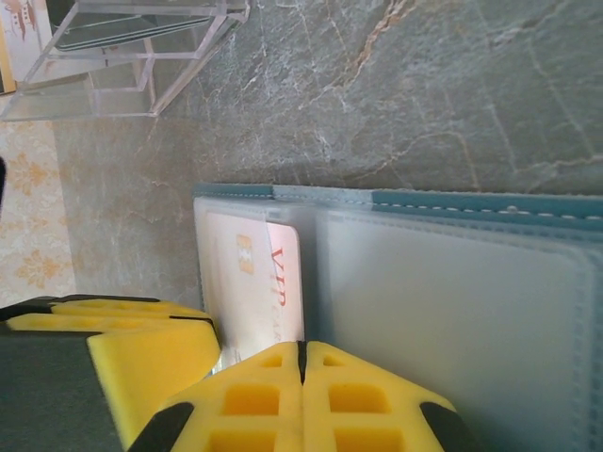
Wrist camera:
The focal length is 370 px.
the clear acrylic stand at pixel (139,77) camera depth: 148 millimeters
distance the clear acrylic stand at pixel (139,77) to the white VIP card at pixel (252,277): 99 millimeters
